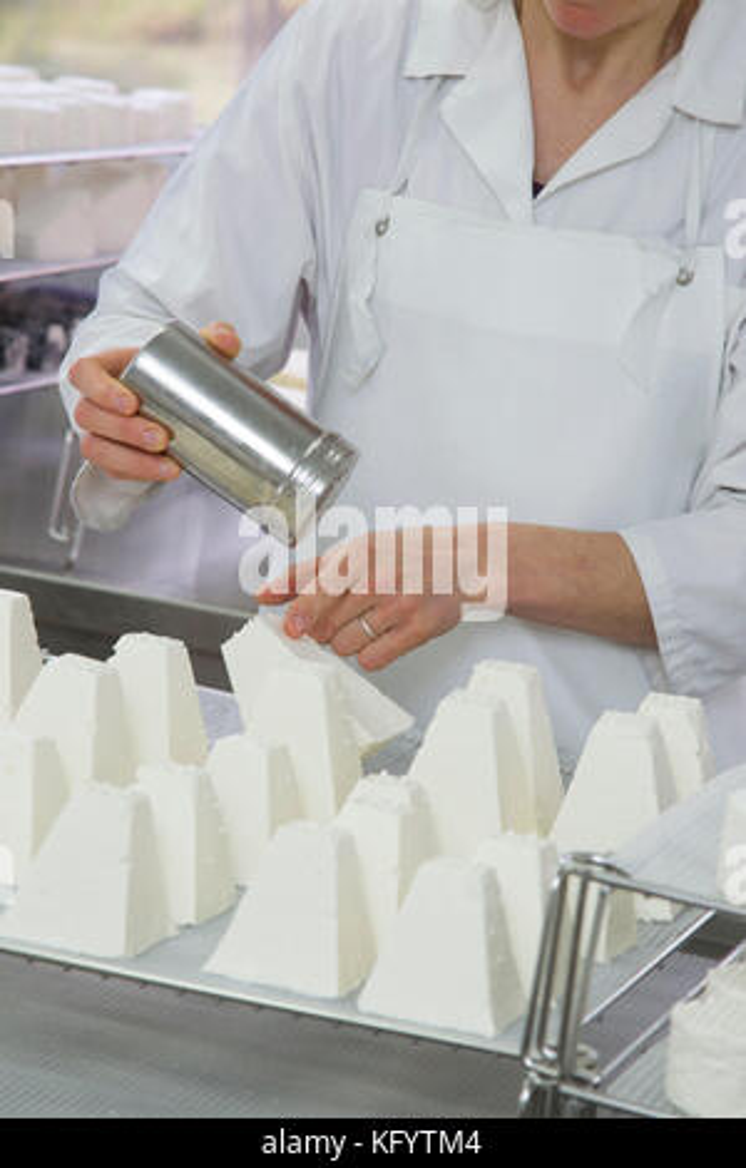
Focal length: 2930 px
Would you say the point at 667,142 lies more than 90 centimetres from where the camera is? yes
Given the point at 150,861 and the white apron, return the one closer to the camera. point at 150,861
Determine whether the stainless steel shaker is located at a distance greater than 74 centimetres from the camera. yes
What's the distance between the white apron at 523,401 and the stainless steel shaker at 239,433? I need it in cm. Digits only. 29
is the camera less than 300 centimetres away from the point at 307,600 yes
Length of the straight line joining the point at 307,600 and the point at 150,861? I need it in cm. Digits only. 28
